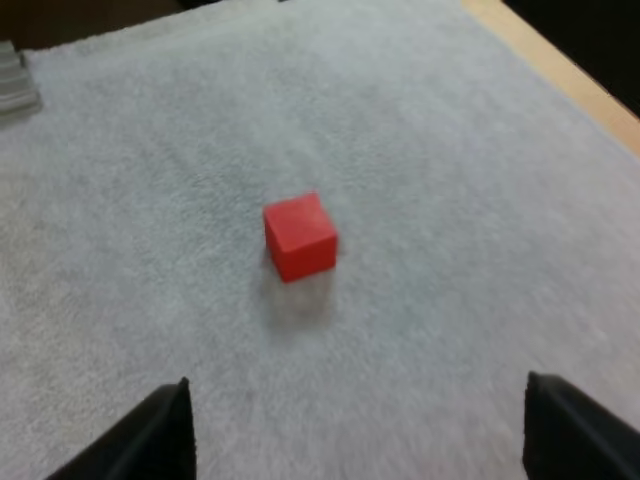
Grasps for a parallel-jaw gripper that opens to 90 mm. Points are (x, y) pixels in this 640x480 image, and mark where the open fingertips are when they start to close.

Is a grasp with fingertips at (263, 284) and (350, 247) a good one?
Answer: Yes

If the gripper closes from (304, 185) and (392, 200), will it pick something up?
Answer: No

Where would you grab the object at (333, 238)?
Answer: [[249, 256], [344, 234]]

